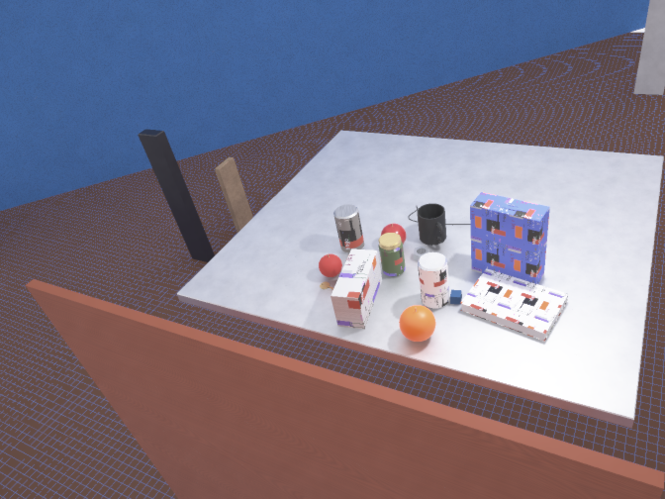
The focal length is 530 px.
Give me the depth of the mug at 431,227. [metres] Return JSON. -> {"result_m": 1.38}
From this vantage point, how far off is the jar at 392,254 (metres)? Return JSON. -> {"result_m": 1.29}
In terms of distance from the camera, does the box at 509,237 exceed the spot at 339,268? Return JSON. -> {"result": false}
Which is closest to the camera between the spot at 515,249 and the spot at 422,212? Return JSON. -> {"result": "spot at 515,249"}
